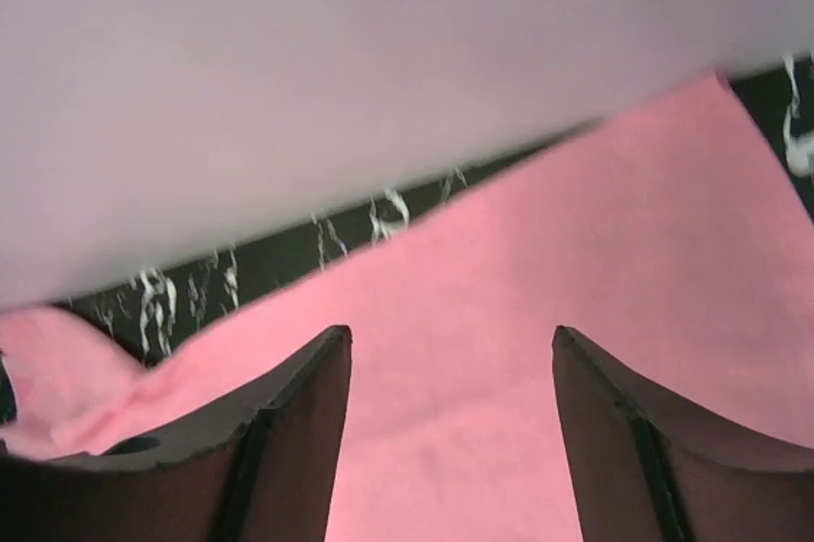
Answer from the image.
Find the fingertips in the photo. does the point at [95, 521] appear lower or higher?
Lower

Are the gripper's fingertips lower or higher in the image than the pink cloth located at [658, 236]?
Lower

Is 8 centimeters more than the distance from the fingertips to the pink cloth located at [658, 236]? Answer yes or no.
No

